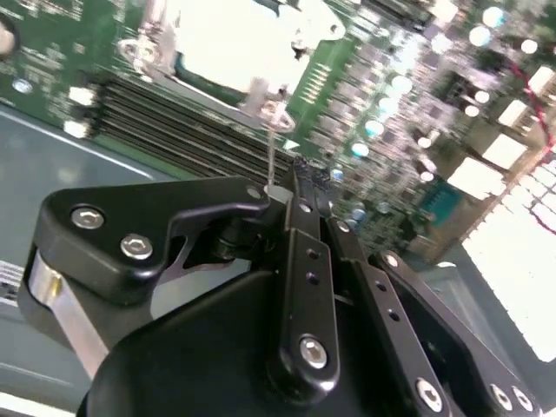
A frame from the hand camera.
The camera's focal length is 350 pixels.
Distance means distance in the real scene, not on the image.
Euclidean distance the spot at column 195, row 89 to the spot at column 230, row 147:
38 mm
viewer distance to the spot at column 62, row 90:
198 mm
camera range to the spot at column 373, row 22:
172 mm
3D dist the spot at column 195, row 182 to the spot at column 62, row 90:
150 mm
